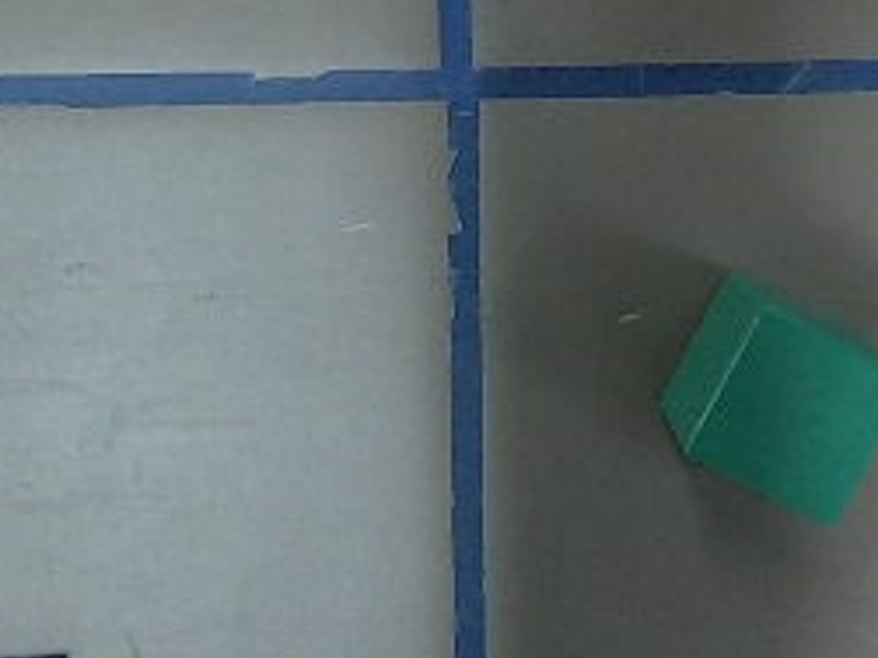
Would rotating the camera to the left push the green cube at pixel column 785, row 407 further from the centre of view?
yes
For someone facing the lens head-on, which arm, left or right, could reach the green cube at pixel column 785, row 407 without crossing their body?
left
